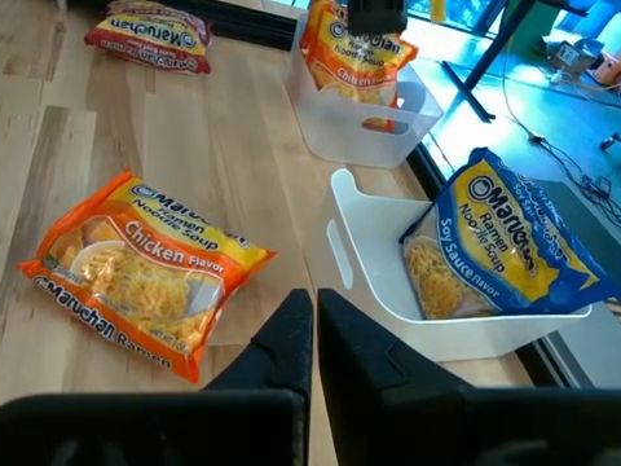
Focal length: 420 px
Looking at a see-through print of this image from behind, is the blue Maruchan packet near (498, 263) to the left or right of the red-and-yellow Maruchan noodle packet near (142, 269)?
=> Left
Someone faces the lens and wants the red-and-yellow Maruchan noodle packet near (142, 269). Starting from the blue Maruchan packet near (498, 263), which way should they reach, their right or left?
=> Right
